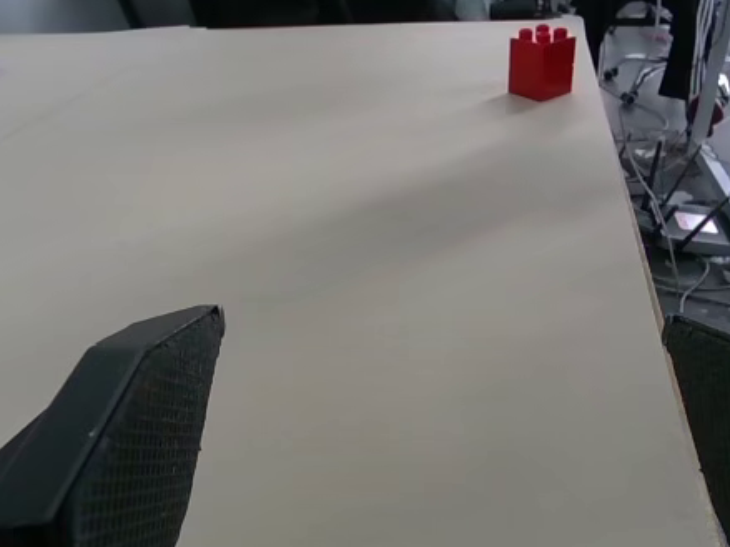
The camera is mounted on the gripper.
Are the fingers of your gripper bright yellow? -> No, my gripper fingers are black.
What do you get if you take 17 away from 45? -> 28
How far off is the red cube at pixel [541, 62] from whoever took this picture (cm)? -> Around 42.7 cm.
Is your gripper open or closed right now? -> It is open.
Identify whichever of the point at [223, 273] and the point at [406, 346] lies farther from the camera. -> The point at [223, 273].
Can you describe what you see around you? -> A pale tabletop fills most of the view, with a red toy brick standing near its far right corner. My two dark, textured gripper fingers are at the lower left and right edges. Beyond the table's right side, there are cables and other equipment on the floor.
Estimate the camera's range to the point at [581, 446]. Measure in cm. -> Around 18.0 cm.
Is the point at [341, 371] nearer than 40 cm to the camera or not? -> Yes.
